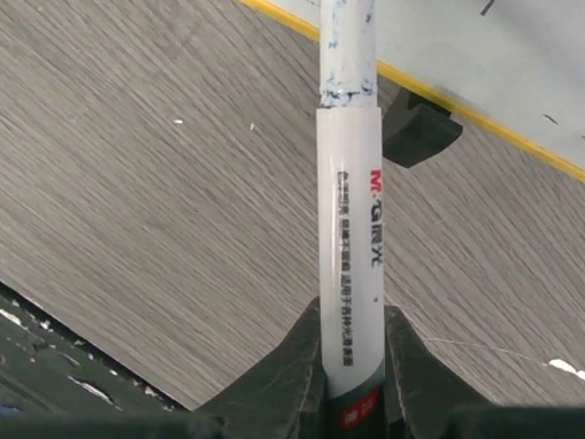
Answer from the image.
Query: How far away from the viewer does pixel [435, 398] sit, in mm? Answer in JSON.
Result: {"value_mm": 82}
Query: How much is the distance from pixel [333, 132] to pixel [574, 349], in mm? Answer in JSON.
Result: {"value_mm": 191}
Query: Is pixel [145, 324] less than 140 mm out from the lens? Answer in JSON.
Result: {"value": false}
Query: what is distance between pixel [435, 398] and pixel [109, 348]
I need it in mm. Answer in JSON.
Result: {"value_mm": 202}
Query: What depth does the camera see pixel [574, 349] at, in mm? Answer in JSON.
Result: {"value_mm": 226}
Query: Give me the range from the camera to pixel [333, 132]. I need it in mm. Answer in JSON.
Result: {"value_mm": 86}
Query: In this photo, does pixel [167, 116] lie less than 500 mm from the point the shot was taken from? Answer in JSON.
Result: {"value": true}
